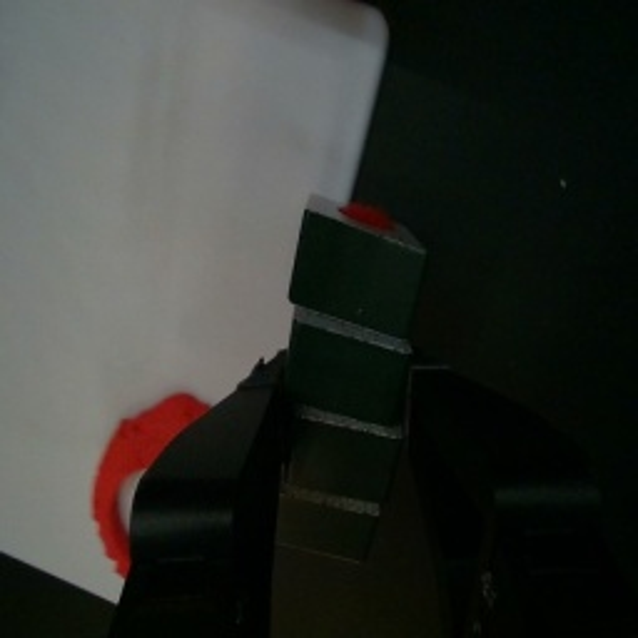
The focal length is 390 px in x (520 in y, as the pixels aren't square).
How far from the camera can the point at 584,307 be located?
0.167 metres

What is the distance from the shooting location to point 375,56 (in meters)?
0.157

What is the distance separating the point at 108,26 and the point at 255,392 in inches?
5.76

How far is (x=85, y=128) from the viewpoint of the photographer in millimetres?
180

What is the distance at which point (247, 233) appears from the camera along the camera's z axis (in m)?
0.180

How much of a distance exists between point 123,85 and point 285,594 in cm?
21.6

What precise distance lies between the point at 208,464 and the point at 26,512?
0.234 m

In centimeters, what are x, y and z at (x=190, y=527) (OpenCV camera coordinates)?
(-2.3, 2.8, 7.0)

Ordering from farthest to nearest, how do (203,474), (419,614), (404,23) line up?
1. (419,614)
2. (404,23)
3. (203,474)

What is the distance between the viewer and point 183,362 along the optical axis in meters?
0.199

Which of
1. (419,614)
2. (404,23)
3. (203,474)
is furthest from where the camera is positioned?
(419,614)

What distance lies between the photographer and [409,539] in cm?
20.7

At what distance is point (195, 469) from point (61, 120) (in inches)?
6.64

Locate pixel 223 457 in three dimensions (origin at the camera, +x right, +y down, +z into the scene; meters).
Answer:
(-0.020, 0.021, 0.080)

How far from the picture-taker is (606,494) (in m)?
0.184

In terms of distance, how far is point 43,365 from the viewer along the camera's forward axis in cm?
21.0

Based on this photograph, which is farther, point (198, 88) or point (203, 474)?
point (198, 88)

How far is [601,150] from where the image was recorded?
0.154 meters

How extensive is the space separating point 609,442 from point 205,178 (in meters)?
0.206

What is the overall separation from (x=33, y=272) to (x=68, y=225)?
0.098 feet

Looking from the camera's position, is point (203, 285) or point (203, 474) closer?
point (203, 474)

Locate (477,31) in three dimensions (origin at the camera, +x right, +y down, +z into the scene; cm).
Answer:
(6.2, -8.4, 15.1)
